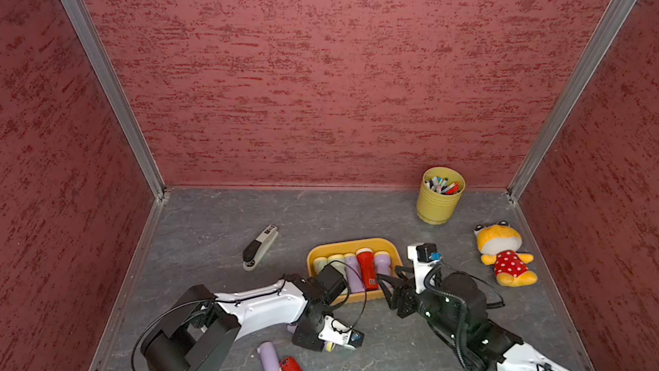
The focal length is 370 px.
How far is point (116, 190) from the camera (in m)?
1.025
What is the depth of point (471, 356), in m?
0.606
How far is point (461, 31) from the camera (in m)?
0.871
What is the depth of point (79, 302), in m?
0.867
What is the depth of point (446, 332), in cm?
65.7
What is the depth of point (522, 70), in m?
0.952
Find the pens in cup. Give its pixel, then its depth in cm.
(442, 186), 110.2 cm
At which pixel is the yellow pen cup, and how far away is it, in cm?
(439, 196), 103.2 cm
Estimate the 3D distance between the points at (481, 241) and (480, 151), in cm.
29.1
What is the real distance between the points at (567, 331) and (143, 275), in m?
1.147
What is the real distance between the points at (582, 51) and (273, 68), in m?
0.761
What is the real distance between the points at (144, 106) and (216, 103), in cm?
20.6
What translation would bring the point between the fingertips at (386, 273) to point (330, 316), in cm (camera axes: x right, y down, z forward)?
-12.1, 9.8, 2.7
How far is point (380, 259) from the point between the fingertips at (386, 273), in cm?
21.1
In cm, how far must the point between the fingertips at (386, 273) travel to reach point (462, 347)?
23.5
